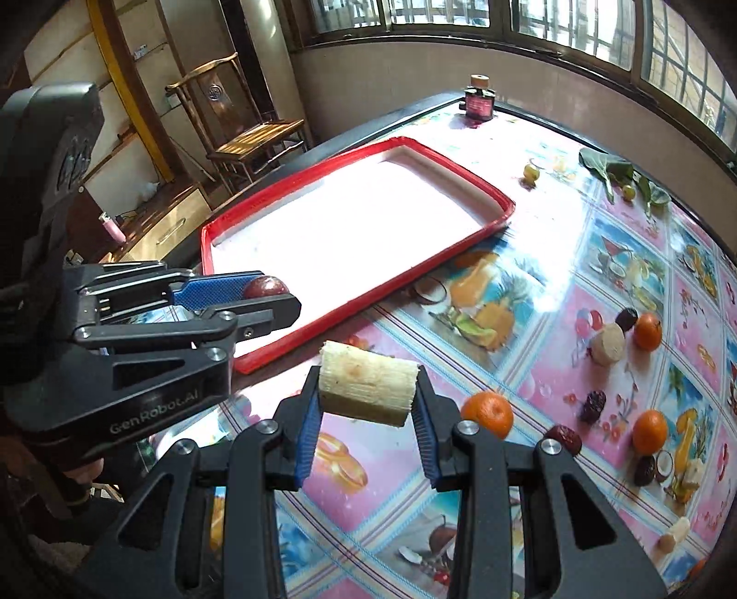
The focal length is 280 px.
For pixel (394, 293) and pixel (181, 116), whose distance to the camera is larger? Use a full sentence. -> Given pixel (394, 293) and pixel (181, 116), the farther one from the lens is pixel (181, 116).
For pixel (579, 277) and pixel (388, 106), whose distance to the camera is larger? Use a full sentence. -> Given pixel (579, 277) and pixel (388, 106), the farther one from the lens is pixel (388, 106).
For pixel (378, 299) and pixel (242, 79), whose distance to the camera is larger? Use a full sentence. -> Given pixel (378, 299) and pixel (242, 79), the farther one from the lens is pixel (242, 79).
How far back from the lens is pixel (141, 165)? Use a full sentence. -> Along the camera's viewing axis, pixel (141, 165) is 1225 millimetres out.
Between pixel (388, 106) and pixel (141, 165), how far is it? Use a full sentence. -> Pixel (141, 165) and pixel (388, 106) sit about 1576 millimetres from each other.
